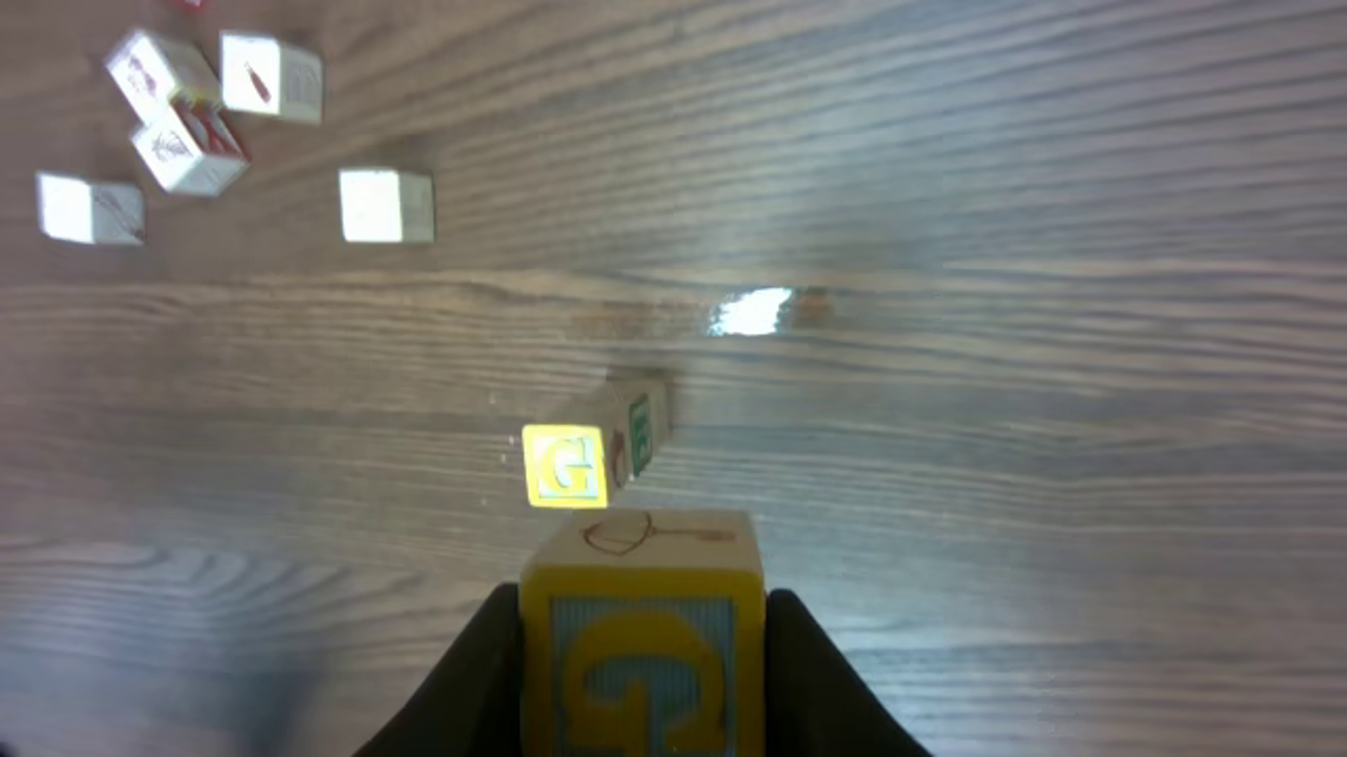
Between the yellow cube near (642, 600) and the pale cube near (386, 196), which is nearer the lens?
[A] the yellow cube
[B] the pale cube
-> A
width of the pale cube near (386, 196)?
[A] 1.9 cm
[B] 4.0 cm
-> B
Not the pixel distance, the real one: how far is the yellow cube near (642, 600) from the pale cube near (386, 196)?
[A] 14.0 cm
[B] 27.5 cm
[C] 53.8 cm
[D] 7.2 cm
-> B
